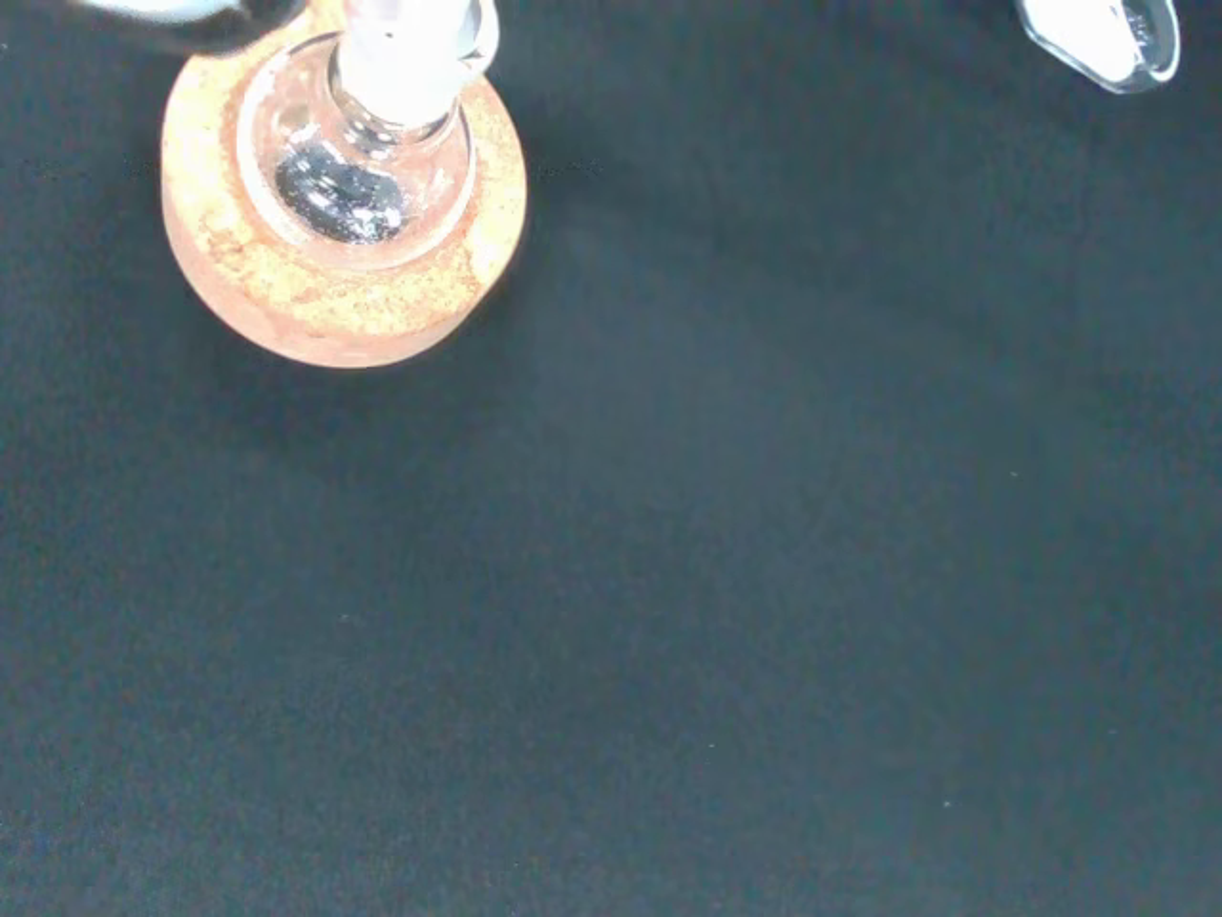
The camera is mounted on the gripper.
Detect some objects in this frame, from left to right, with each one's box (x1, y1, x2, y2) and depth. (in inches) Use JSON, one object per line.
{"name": "round cork ring", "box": [162, 0, 527, 369], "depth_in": 9.7}
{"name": "clear glass flask", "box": [237, 0, 498, 271], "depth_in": 9.2}

